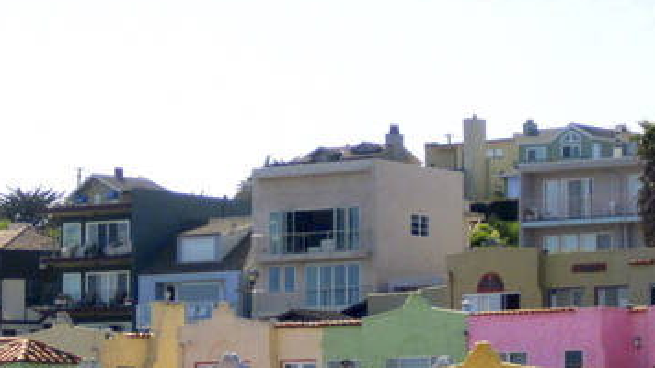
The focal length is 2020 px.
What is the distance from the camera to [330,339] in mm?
58708

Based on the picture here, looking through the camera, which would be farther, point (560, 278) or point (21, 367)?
point (560, 278)

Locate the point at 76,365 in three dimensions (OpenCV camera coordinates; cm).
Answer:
(-712, 514, 5707)

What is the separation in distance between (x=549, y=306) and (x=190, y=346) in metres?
14.4

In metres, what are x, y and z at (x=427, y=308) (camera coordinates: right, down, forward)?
(2.83, 3.51, 56.88)

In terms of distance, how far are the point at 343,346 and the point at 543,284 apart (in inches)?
546

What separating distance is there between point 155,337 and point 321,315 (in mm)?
11132

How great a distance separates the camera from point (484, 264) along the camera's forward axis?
231 ft

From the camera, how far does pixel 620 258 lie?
2701 inches

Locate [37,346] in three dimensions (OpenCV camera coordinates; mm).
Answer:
(-8285, 4655, 57546)

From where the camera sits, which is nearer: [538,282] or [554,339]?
[554,339]

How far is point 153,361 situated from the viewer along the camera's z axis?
205 ft

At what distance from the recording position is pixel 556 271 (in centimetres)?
7015

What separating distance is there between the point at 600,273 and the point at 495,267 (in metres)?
3.62

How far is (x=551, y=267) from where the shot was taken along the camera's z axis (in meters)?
70.2

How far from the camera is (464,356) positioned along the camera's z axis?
5555 cm

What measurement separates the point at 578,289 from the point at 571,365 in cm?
1587

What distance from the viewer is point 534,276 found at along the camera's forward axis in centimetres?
6971

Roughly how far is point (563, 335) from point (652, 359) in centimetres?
245

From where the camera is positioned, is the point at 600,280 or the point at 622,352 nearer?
the point at 622,352

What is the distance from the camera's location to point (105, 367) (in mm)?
62528
